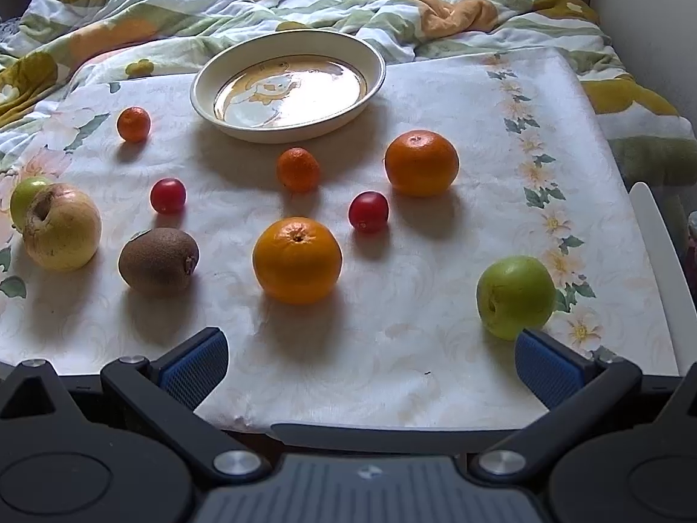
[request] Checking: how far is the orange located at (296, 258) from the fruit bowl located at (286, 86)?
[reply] 259 mm.
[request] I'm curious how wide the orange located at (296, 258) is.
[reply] 57 mm.
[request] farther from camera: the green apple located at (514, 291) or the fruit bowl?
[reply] The fruit bowl.
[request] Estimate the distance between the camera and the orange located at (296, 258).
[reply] 275 mm.
